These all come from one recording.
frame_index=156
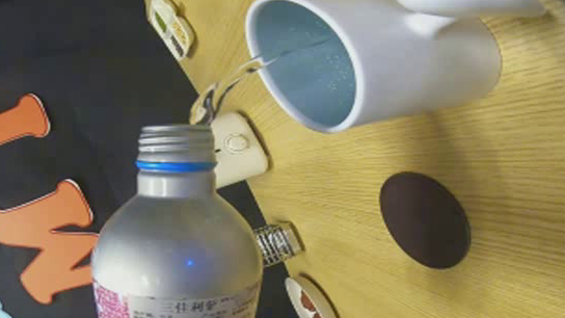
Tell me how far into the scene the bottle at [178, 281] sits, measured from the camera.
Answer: 9.0 centimetres.
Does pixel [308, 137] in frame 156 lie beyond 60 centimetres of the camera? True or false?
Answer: False.
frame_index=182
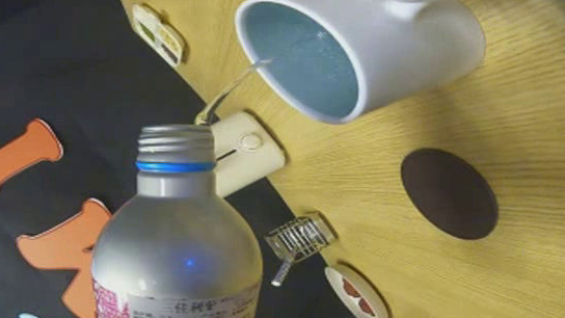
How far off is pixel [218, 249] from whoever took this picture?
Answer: 10.0 centimetres.
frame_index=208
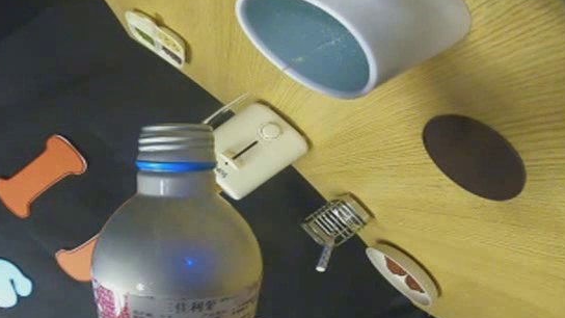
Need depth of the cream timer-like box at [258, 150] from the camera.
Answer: 52.0 centimetres.
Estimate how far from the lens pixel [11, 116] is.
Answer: 67.2 centimetres.
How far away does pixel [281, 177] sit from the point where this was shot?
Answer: 86.8 centimetres.
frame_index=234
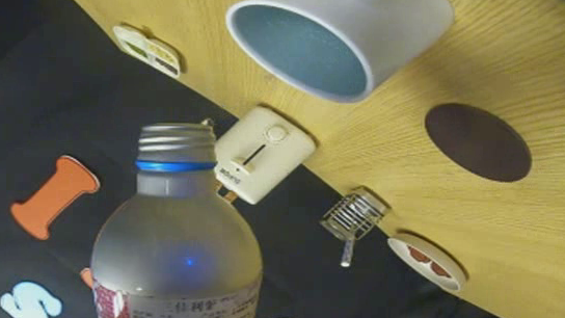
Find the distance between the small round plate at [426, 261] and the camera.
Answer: 58.8 centimetres.
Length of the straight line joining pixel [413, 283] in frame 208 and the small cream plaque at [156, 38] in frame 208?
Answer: 69.3 centimetres.
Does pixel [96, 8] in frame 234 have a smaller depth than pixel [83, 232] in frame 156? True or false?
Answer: True.
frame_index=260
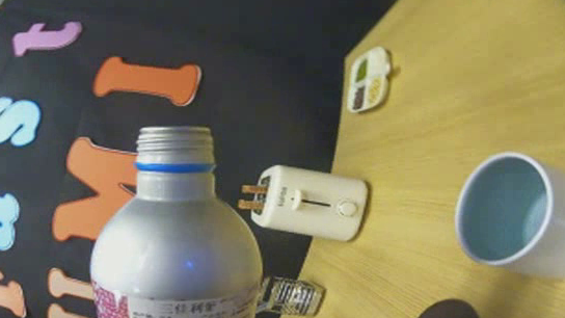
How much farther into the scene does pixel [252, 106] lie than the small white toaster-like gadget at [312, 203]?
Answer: 31.2 centimetres.
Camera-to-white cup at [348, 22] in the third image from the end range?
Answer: 11.7 centimetres.
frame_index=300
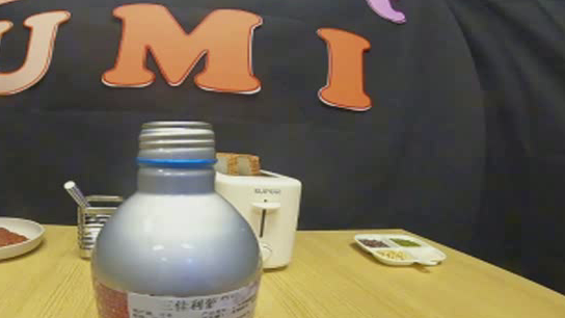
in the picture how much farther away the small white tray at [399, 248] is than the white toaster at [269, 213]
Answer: 13.5 centimetres.
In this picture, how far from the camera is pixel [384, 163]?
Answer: 88.1 centimetres.
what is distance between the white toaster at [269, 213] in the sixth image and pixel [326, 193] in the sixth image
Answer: 39.5 centimetres.
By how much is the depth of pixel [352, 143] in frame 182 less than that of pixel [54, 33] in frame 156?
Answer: 30.6 centimetres.
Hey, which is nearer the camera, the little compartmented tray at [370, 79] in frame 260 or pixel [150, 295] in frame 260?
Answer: Pixel [150, 295] in frame 260.
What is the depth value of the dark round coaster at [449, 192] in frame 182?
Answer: 25.6 centimetres.
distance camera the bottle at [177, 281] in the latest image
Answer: 9.2 centimetres.
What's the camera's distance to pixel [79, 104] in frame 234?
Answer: 74.2 centimetres.
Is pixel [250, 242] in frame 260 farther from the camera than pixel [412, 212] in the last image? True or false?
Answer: False.
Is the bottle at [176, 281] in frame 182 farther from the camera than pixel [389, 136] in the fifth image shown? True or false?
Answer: False.
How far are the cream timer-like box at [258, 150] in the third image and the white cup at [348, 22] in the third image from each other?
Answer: 41.1 centimetres.
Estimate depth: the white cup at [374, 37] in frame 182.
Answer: 12.0 centimetres.
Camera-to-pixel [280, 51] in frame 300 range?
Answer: 81.9 centimetres.
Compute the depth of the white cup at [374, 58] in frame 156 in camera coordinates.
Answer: 12.0 centimetres.
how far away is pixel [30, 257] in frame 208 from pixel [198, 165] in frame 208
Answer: 92.0 centimetres.
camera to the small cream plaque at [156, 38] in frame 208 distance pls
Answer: 56.2 centimetres.
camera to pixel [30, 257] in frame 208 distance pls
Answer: 69.7 centimetres.
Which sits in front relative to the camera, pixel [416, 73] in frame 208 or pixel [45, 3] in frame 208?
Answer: Pixel [416, 73] in frame 208.
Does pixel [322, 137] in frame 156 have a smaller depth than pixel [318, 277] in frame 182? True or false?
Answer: True.
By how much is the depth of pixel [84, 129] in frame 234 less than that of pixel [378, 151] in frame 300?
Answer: 13.0 centimetres.
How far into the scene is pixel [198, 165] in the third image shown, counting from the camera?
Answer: 10.8 centimetres.
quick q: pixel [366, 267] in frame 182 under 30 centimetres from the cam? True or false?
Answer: False.
